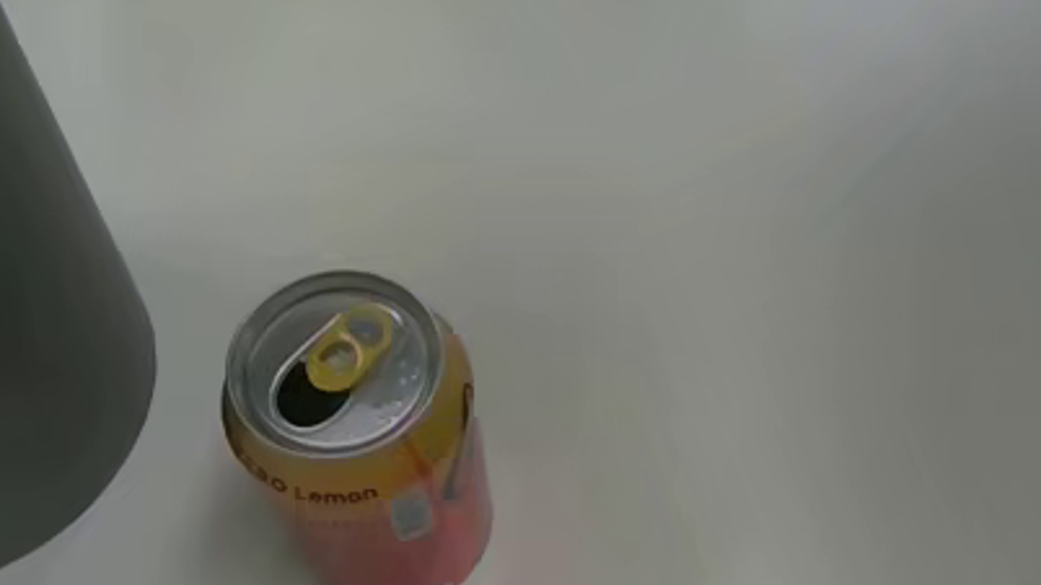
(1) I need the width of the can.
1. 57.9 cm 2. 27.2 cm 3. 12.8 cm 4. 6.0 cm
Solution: 4.
